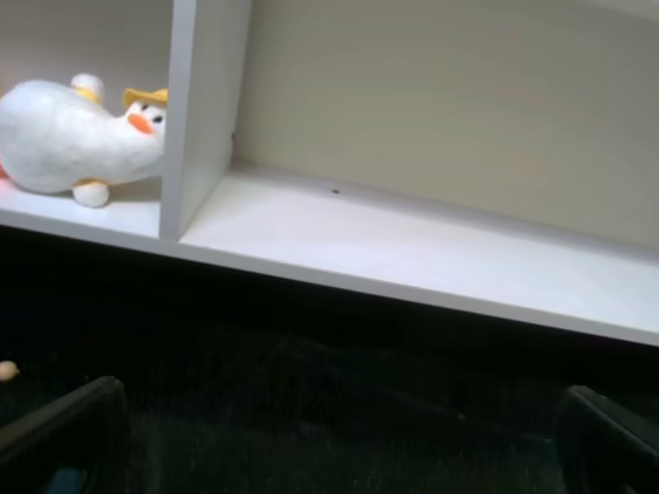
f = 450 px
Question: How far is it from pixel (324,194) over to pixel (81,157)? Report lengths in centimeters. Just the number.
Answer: 19.7

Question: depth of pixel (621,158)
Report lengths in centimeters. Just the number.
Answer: 43.2

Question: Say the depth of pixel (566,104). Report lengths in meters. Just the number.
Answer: 0.410

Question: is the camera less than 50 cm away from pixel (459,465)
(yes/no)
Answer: yes

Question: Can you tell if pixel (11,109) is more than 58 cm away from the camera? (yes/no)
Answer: no

